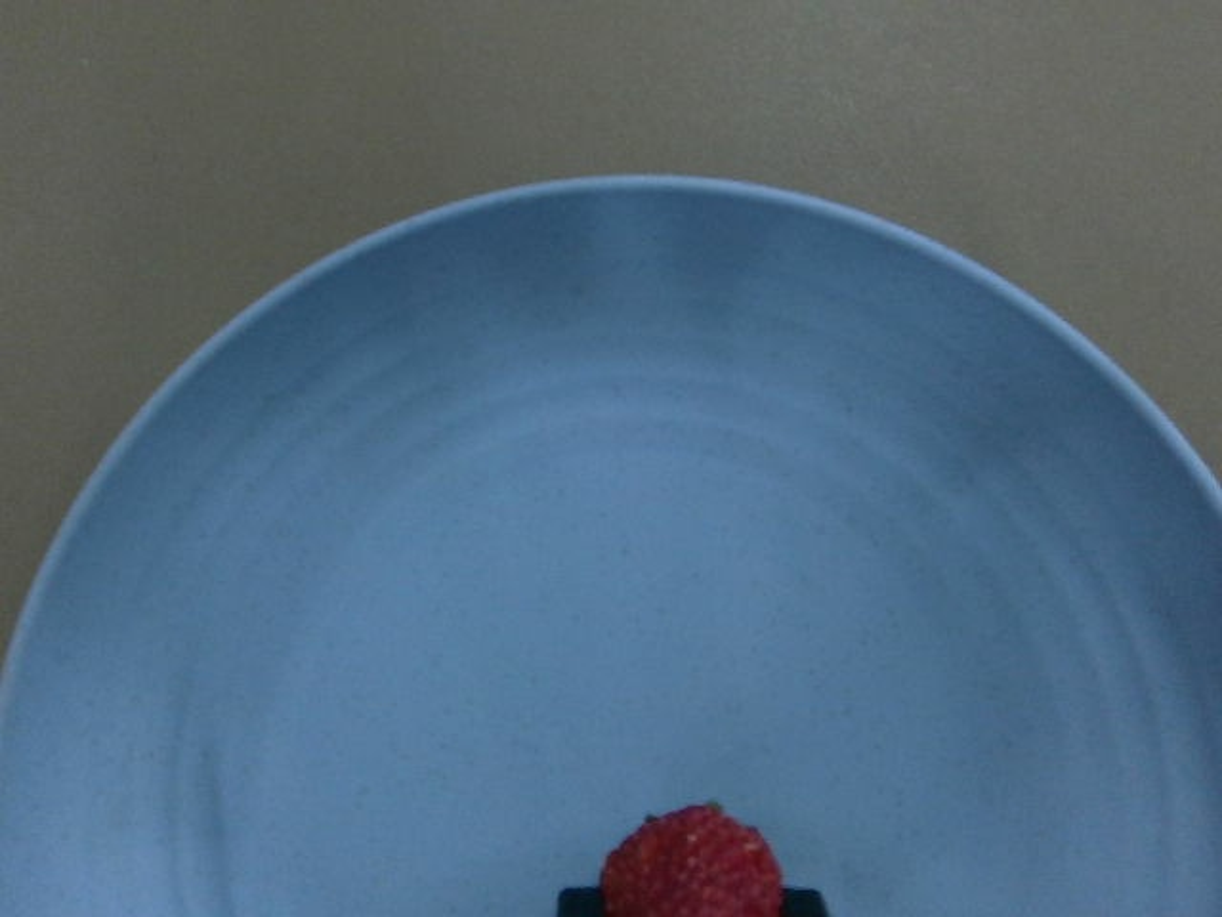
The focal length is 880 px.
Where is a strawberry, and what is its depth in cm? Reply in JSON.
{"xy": [690, 864], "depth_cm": 12.1}
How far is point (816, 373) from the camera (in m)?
0.17
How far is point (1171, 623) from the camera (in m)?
0.16
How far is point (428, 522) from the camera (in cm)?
18.2
